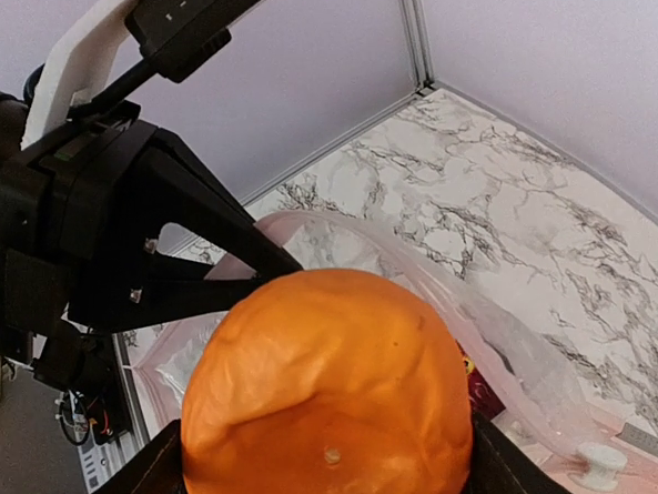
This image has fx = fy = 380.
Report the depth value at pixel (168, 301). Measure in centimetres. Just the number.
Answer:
12.9
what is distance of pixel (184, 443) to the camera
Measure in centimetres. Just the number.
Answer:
7.5
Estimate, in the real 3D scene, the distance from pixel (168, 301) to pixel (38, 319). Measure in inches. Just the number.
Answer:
2.1
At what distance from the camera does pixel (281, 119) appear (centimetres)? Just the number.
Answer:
62.3
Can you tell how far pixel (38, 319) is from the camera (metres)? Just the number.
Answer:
0.080
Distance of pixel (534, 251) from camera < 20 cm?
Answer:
Nope
